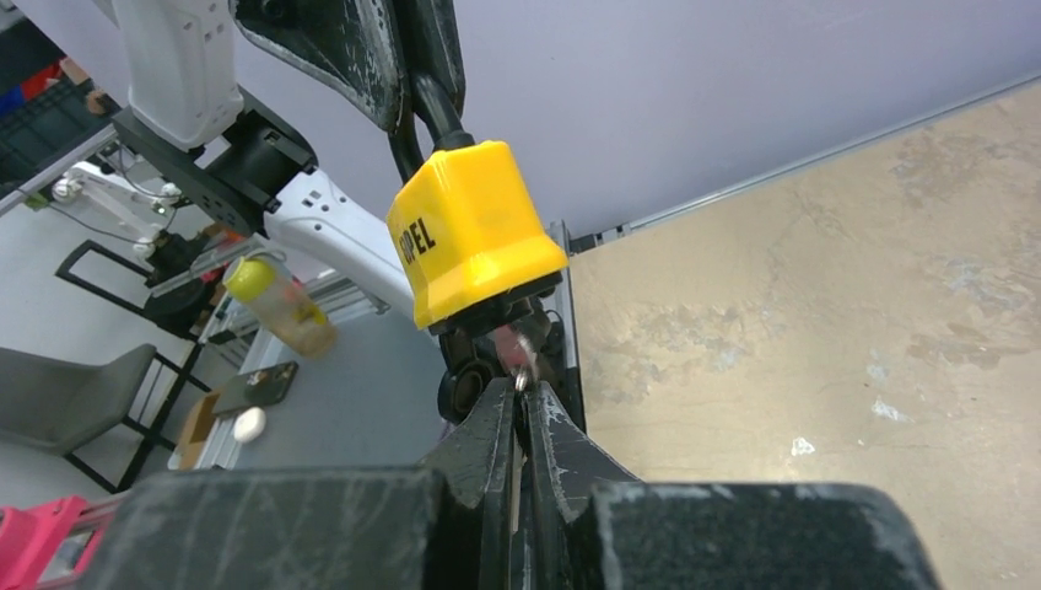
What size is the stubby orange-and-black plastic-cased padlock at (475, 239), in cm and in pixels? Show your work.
Actual span ≈ 3.7 cm
Endpoints: (450, 150), (497, 312)
Span in pixels = sqrt((497 - 450)^2 + (312 - 150)^2) = 169 px
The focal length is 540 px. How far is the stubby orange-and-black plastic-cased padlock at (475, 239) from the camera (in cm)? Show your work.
Distance = focal length * actual span / span in pixels = 540 * 3.7 / 169 = 11.8 cm
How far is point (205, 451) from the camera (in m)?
0.768
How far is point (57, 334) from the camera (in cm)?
215.7
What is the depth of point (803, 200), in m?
0.601
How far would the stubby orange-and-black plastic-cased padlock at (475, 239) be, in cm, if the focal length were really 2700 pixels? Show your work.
Distance = focal length * actual span / span in pixels = 2700 * 3.7 / 169 = 59.1 cm
